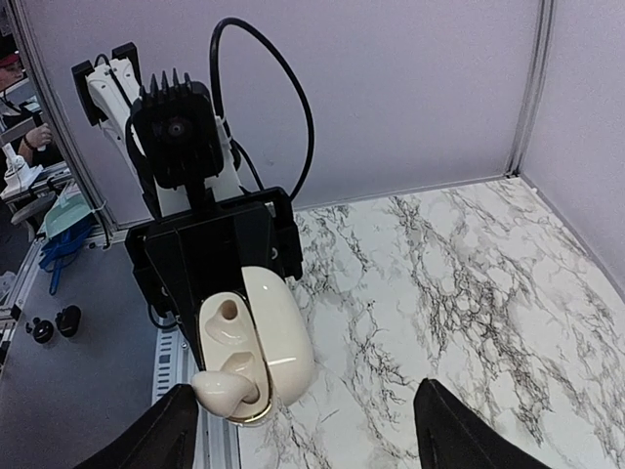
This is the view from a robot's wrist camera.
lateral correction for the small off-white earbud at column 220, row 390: left
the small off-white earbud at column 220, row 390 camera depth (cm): 9.4
